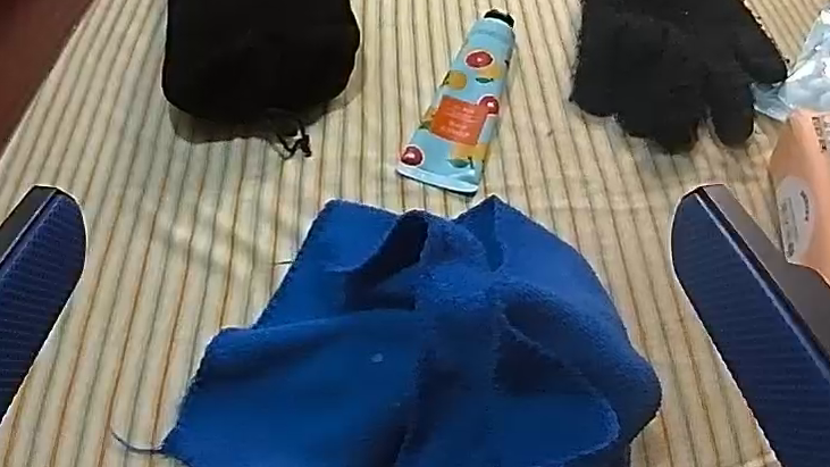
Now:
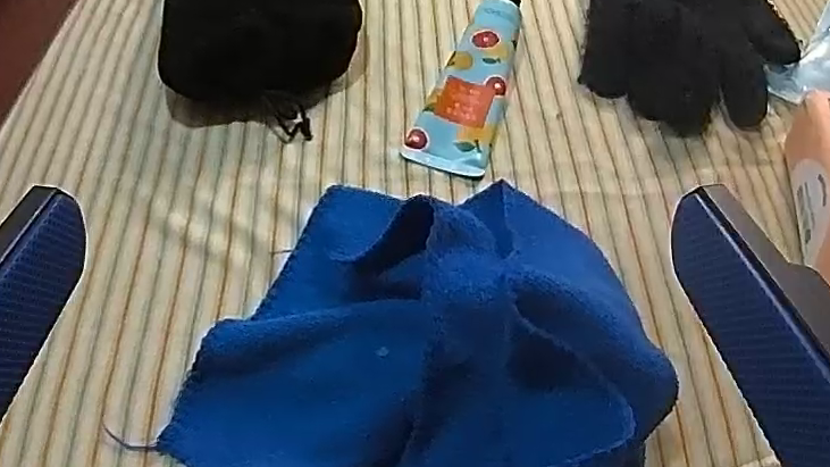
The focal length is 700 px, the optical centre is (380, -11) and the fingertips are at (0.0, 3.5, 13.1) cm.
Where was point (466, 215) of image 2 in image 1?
[458, 229]
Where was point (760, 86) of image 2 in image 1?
[746, 104]
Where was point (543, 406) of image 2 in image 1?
[530, 410]
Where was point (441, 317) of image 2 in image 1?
[433, 326]
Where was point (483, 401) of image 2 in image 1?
[473, 405]
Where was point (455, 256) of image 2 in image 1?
[447, 267]
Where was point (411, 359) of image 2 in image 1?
[405, 366]
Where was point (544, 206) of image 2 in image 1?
[534, 220]
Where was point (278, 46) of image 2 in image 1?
[277, 64]
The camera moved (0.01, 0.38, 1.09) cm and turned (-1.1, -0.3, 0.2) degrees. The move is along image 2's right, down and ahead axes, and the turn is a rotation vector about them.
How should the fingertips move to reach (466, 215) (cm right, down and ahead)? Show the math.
Same point in image 1: (458, 229)
Lens distortion: small
Corrected for the turn = (458, 229) rotated by (1.1, 0.3, -0.2) degrees = (462, 214)
Disparity in x = 462 − 466 = -4 px, too small to triangulate
Depth by eye ≈ 21.8 cm
Right of the camera ≈ 2.8 cm
Down from the camera ≈ 7.3 cm
From the fingertips = (right, down, depth) − fingertips = (2.8, 7.3, 21.8) − (0.0, 3.5, 13.1) = (2.8, 3.8, 8.7) cm
Between the fingers? no
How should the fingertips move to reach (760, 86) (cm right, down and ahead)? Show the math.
Same point in image 1: (746, 104)
Lens distortion: too large to triangulate
Depth by eye ≈ 30.7 cm
Right of the camera ≈ 18.8 cm
Down from the camera ≈ 4.8 cm
From the fingertips = (right, down, depth) − fingertips = (18.8, 4.8, 30.7) − (0.0, 3.5, 13.1) = (18.8, 1.3, 17.6) cm
Between the fingers? no
